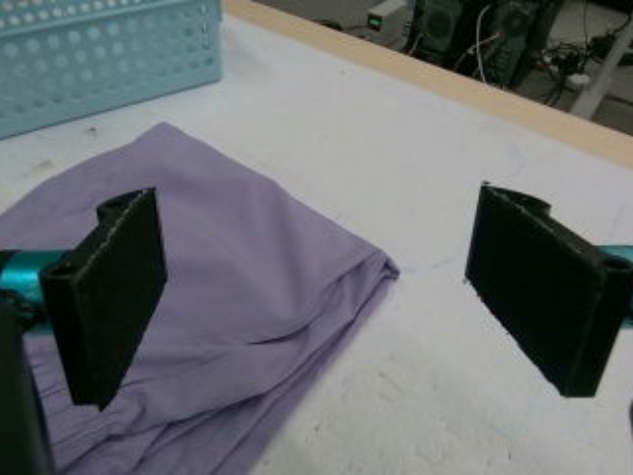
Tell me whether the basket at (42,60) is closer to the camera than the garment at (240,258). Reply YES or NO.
NO
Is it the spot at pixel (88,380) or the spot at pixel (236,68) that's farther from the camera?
the spot at pixel (236,68)
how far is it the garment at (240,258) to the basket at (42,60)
approx. 23.4 centimeters
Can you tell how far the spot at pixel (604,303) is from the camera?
approx. 7.6 centimeters
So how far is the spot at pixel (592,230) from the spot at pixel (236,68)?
approx. 34.0 centimeters
